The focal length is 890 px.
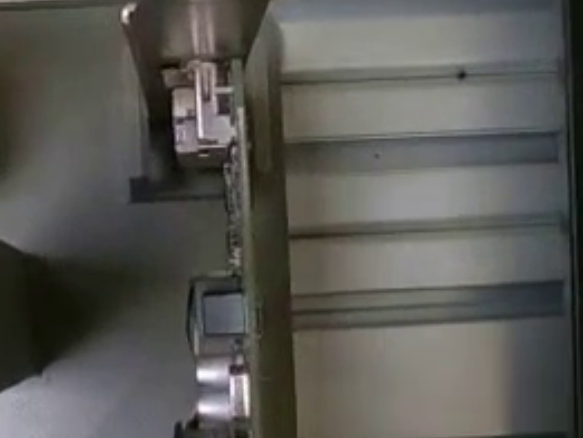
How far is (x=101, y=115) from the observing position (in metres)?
0.221

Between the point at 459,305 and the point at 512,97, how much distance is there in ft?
0.182

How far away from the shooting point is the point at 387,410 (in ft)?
0.755

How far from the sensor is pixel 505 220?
0.240 meters

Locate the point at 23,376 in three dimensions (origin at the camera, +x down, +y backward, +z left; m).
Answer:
(0.036, -0.195, 0.062)

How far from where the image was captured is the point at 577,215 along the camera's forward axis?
0.223 metres

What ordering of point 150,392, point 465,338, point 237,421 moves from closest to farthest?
point 237,421, point 150,392, point 465,338

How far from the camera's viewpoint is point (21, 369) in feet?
0.632

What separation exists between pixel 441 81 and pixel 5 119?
0.112 metres

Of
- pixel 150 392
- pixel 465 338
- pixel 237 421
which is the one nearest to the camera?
pixel 237 421

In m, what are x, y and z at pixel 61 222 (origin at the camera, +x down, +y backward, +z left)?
(0.001, -0.216, 0.057)

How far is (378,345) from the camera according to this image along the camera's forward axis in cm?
23.2

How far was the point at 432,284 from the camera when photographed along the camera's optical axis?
0.236 m

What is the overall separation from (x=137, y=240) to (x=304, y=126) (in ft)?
0.173

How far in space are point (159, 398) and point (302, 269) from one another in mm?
50

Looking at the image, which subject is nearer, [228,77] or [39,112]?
[228,77]

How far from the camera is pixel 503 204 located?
241 mm

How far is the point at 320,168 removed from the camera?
23.4 cm

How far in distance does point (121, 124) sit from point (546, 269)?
11.5 centimetres

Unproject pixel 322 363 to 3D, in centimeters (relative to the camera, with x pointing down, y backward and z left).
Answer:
(3.7, -22.9, -0.8)

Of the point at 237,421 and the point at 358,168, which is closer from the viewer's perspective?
the point at 237,421

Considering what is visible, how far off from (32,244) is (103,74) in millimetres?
46

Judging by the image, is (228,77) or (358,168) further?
(358,168)
